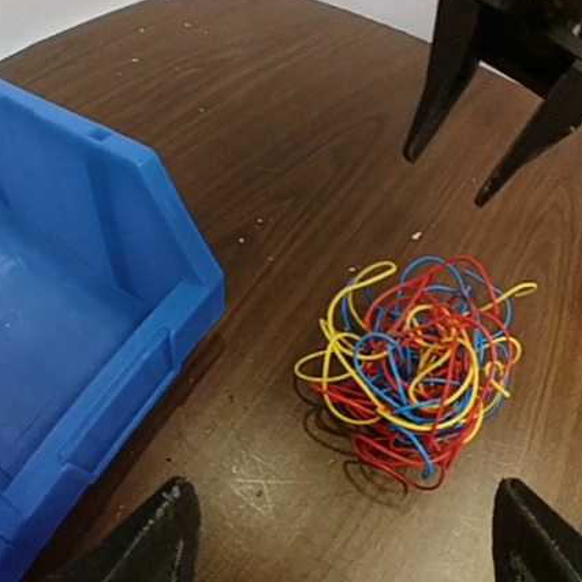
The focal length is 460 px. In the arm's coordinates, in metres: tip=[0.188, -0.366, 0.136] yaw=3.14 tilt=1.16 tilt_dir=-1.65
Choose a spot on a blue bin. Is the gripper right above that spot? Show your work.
Blue bin: at (58, 278)
Spot straight below the gripper: (298, 557)
Offset right in the picture ≈ -0.162 m
Offset up in the picture ≈ 0.139 m
Picture right, in the arm's axes = (cos(yaw), sin(yaw)) = (cos(3.14), sin(3.14)) = (-1.000, 0.002)
Picture up, in the arm's axes = (-sin(yaw), cos(yaw)) = (-0.002, -1.000)
Move = offset right × picture right + offset up × picture up = -0.162 × (-1.000, 0.002) + 0.139 × (-0.002, -1.000) = (0.162, -0.139) m
New position = tip + move = (0.188, -0.366) + (0.162, -0.139) = (0.350, -0.505) m
Distance to move = √(0.162² + (-0.139)²) = 0.213 m
Lined up (within 0.02 m)? 0.213 ≥ 0.02, so no
